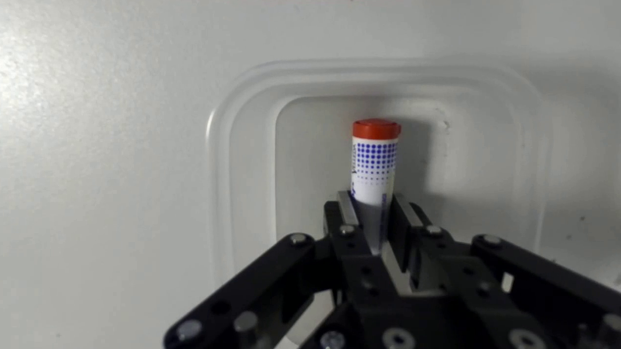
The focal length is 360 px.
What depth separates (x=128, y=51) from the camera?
16.9 centimetres

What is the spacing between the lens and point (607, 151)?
169 millimetres

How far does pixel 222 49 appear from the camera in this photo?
0.166 metres

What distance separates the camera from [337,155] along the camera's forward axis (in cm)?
17.6

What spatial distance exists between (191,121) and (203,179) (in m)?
0.030

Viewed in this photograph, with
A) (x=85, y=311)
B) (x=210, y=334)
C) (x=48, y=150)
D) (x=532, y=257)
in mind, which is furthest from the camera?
(x=85, y=311)

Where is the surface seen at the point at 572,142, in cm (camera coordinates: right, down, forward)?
(12.3, -1.5, 16.9)

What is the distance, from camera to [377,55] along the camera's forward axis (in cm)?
16.3

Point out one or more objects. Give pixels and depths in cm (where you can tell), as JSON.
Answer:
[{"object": "clear plastic bowl", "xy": [270, 71]}, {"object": "marker", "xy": [374, 164], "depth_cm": 15.5}]

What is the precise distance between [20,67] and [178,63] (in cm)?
7.8

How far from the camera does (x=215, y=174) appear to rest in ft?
0.600

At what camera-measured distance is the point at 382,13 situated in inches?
6.20

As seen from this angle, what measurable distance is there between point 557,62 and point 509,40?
0.024 m

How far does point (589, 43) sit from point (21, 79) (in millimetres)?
262

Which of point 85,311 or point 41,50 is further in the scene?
point 85,311

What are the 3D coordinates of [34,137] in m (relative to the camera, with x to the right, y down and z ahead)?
(-0.141, -0.019, 0.183)

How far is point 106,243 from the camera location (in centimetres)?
19.8
